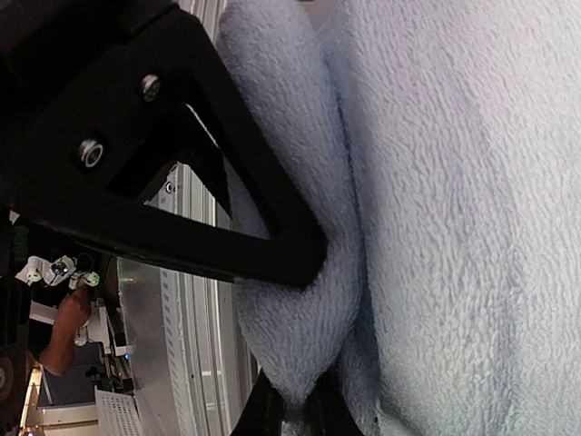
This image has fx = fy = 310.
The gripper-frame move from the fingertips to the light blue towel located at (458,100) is 3.4 centimetres right, 8.5 centimetres up and 0.1 centimetres back.
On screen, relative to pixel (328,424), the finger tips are higher.
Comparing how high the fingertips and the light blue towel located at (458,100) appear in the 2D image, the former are lower.
